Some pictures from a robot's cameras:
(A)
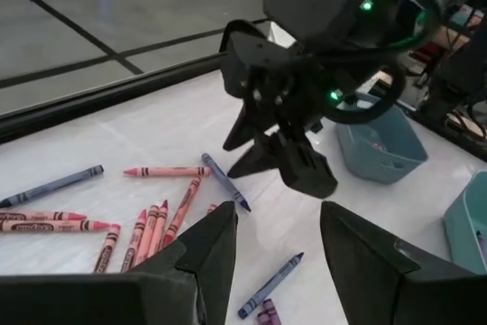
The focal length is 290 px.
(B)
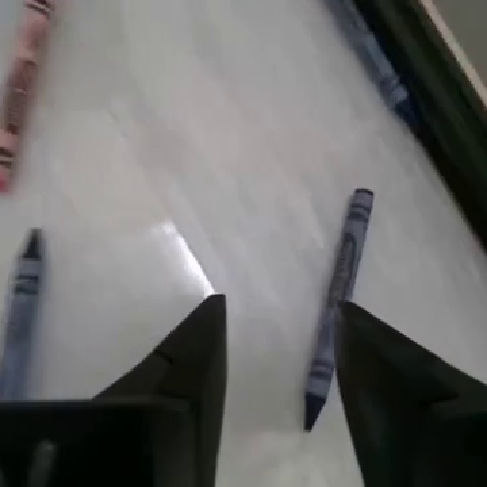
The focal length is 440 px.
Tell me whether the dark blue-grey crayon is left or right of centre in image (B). right
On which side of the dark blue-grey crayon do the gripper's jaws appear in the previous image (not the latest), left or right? right
